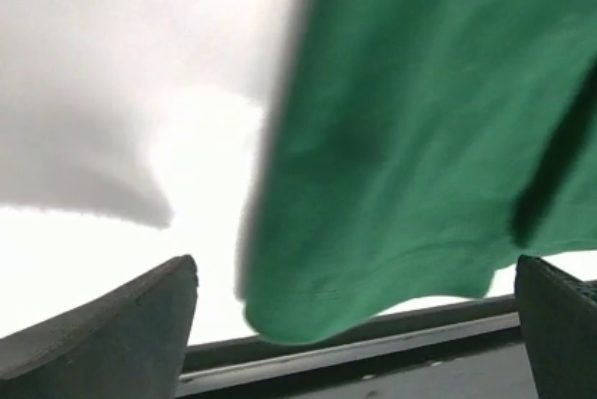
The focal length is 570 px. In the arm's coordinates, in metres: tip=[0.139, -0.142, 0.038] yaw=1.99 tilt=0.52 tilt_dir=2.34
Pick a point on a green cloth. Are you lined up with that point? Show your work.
Green cloth: pixel (550, 39)
Spot straight below the gripper: (312, 210)
Offset right in the picture ≈ 0.080 m
Offset up in the picture ≈ 0.037 m
Picture right, in the arm's axes = (cos(yaw), sin(yaw)) = (cos(1.99), sin(1.99)) = (-0.407, 0.913)
Picture up, in the arm's axes = (-sin(yaw), cos(yaw)) = (-0.913, -0.407)
Move = offset right × picture right + offset up × picture up = 0.080 × (-0.407, 0.913) + 0.037 × (-0.913, -0.407) = (-0.066, 0.058) m
Goal = tip + move = (0.139, -0.142) + (-0.066, 0.058) = (0.073, -0.084) m
Distance to move = √((-0.066)² + 0.058²) = 0.088 m
Lined up (within 0.02 m)? 0.088 ≥ 0.02, so no
